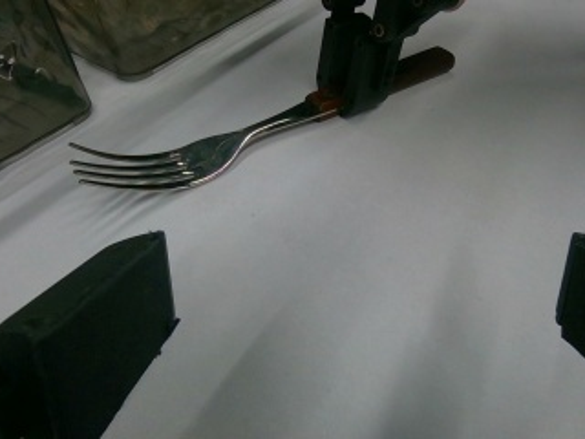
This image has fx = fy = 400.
depth at point (302,96) - 20.8 cm.
depth at the fork @ (216,147) - 18.0 cm.
depth at point (415,55) - 21.8 cm.
depth at point (297,203) - 16.2 cm.
depth at point (381,189) - 16.8 cm.
depth at point (412,251) - 14.8 cm.
point (326,154) distance from lens - 18.0 cm.
point (505,224) depth value - 15.7 cm.
